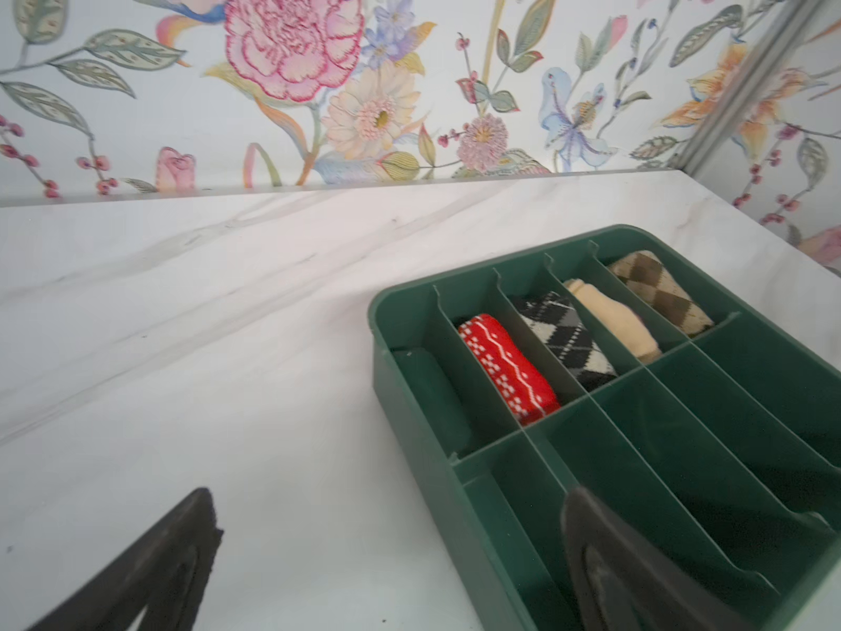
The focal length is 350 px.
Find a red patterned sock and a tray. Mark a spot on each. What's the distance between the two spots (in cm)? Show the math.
Red patterned sock: pixel (523, 386), depth: about 25.3 cm
Tray: pixel (705, 432), depth: about 24.2 cm
Offset in the image plane: about 12.4 cm
Depth offset = 25.3 - 24.2 = 1.1 cm
Total distance = sqrt(offset in the image plane^2 + depth offset^2) = sqrt(12.4^2 + 1.1^2) = 12.4 cm
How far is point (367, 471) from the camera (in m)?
0.258
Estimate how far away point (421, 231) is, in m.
0.455
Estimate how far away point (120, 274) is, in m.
0.351
